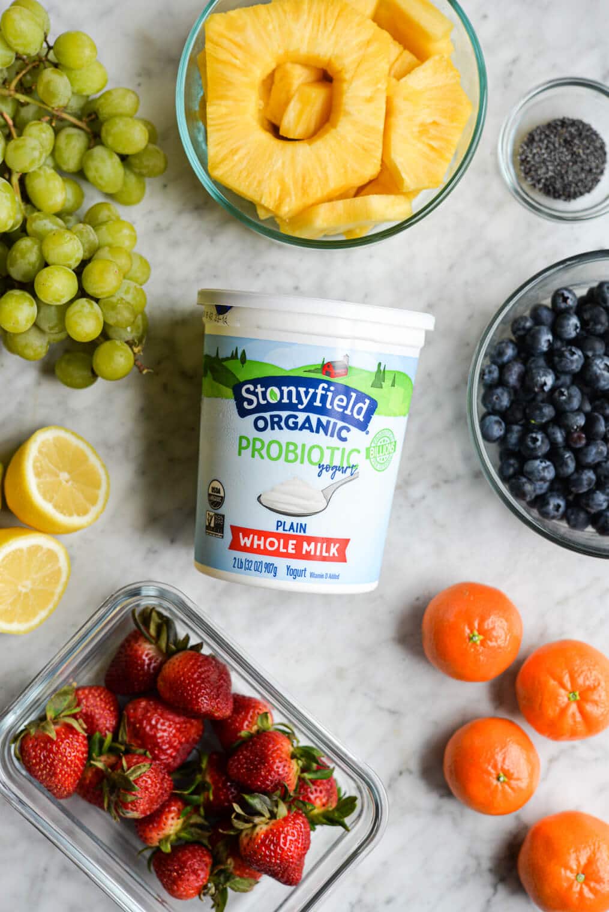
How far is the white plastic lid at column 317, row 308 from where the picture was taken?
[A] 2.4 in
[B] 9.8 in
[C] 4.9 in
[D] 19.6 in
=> D
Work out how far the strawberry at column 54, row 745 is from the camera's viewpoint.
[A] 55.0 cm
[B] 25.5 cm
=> A
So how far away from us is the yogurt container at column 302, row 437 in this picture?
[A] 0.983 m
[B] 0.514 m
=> B
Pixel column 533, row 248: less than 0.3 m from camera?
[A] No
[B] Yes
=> A
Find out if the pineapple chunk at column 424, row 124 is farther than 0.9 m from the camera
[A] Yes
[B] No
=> B
